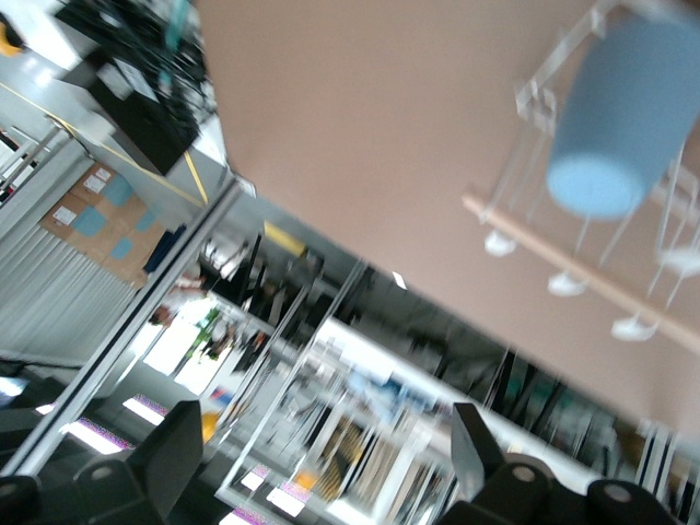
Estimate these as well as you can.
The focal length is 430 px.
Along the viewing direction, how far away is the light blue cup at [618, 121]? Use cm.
23 cm

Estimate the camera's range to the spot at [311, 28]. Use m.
0.48 m

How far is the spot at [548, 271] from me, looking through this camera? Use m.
0.65 m

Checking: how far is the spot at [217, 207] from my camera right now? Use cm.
94 cm

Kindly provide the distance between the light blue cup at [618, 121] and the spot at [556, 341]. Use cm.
71 cm

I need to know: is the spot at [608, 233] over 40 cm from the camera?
yes

